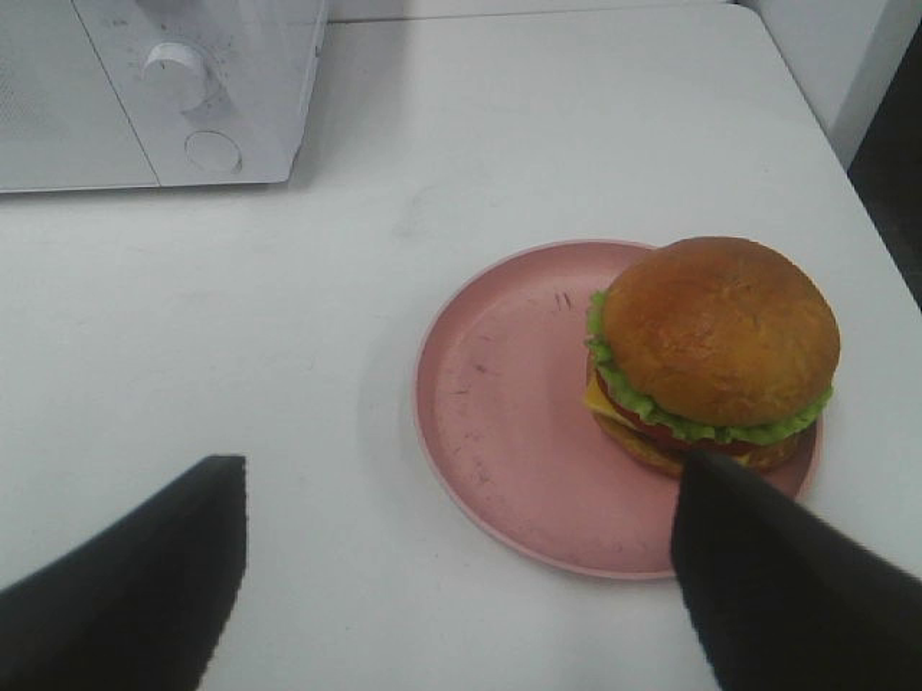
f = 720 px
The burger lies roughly 8.9 inches from the fingertips.
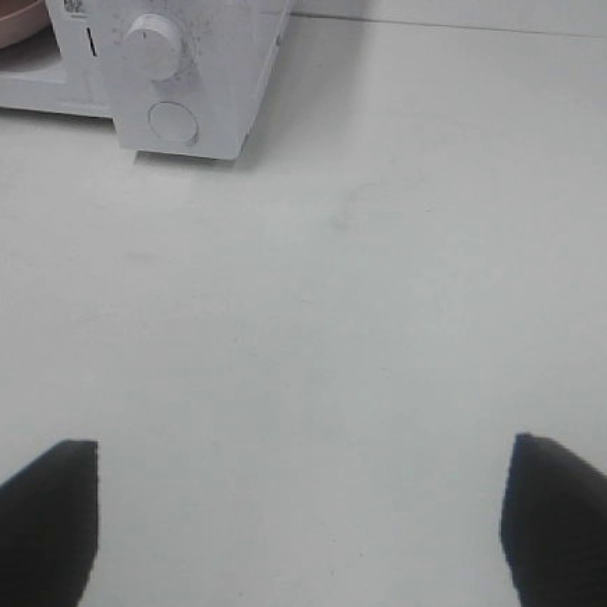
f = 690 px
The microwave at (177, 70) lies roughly 15.2 inches from the fingertips.
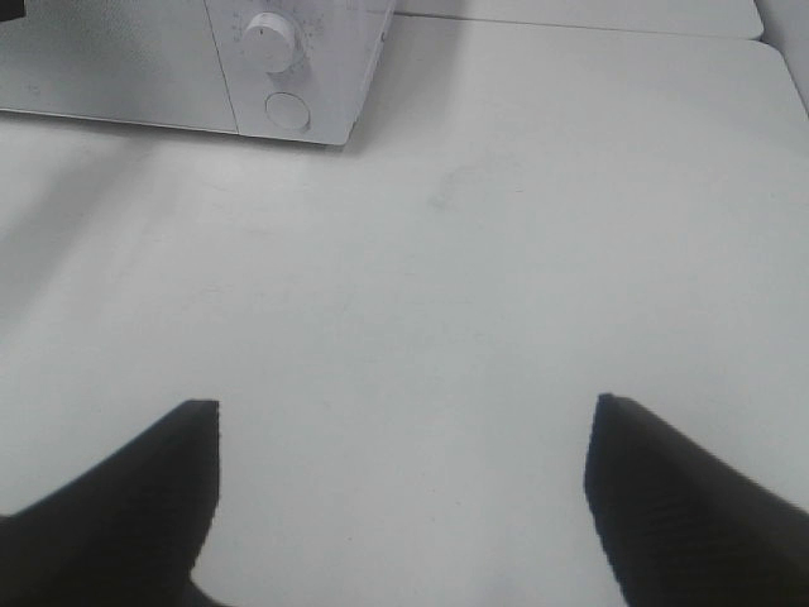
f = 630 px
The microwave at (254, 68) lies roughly 16.5 inches from the fingertips.
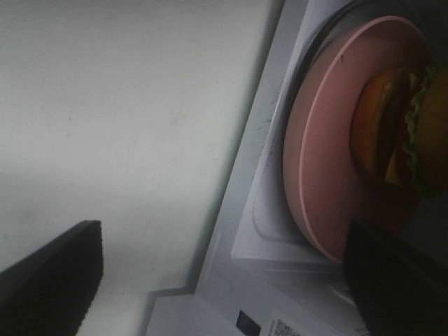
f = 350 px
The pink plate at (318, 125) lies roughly 8.6 inches from the fingertips.
